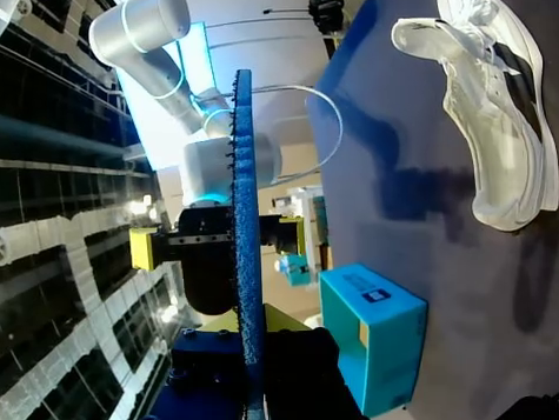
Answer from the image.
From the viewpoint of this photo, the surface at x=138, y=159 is 219.3 inches away.
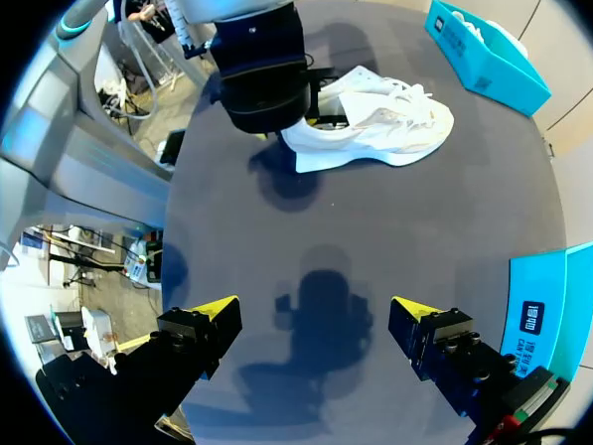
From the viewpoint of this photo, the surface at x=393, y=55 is 13.6 inches away.
